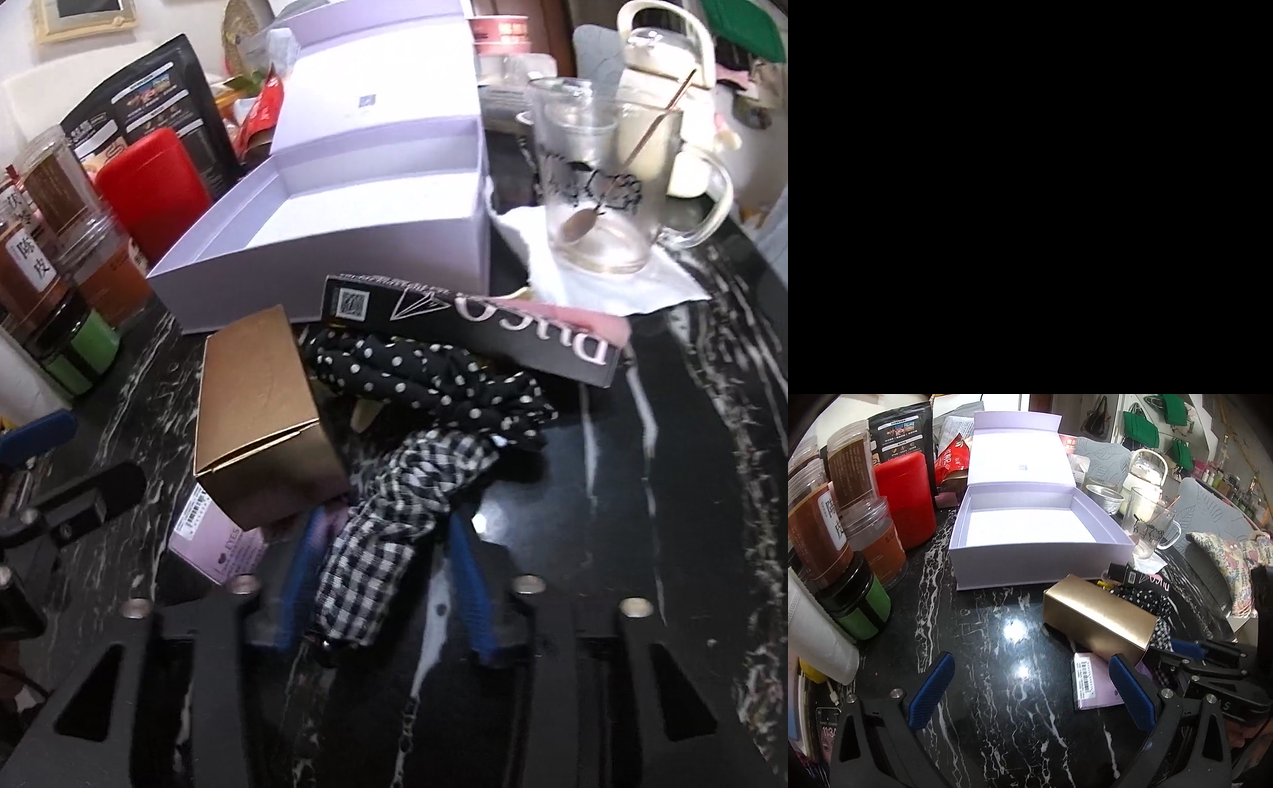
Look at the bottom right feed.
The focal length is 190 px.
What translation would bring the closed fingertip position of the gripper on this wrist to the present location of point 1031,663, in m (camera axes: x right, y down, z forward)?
(0.002, 0.023, 0.031)

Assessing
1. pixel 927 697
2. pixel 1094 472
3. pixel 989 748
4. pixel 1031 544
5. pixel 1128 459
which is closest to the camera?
pixel 927 697

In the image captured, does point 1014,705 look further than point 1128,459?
No

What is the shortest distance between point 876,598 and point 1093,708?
0.229m

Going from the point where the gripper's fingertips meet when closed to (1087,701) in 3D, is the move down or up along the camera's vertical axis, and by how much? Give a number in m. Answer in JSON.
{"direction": "down", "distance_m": 0.047}

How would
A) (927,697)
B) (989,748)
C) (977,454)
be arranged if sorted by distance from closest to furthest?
(927,697), (989,748), (977,454)

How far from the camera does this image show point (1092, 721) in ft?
0.420

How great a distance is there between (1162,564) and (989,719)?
360mm

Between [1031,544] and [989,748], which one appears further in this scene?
[1031,544]

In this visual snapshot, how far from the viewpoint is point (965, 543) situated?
254 mm

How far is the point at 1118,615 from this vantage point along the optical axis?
141 millimetres

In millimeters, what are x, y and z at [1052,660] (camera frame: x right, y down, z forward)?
(21, 56, 164)

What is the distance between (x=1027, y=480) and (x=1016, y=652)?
317 millimetres

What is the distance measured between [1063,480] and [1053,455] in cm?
8.6

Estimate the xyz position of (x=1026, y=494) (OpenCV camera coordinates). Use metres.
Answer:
(-0.007, -0.211, 0.331)

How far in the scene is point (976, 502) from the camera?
1.060 ft

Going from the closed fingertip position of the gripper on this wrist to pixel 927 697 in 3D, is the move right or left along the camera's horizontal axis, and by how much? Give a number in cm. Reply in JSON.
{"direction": "left", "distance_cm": 4.8}

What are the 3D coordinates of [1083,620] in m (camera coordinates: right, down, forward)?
(0.044, 0.017, 0.146)

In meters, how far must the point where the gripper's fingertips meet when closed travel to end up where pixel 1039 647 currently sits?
0.044

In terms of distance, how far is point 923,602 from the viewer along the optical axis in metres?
0.193

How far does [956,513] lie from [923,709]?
0.374 m

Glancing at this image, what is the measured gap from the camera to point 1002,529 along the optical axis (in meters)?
0.288

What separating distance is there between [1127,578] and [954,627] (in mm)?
180

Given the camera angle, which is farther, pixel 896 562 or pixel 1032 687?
pixel 896 562

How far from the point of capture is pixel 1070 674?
6.16 inches

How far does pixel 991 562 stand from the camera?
0.611ft

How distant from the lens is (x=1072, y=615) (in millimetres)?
153
